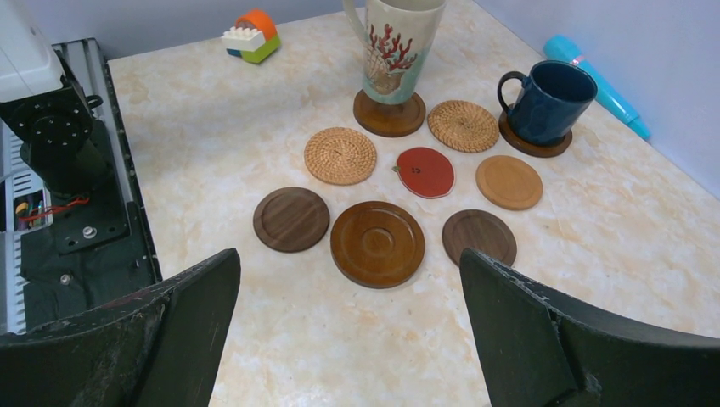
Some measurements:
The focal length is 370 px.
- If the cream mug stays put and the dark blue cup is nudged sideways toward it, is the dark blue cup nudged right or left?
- left
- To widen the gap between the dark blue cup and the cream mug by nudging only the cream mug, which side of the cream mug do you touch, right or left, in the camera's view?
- right
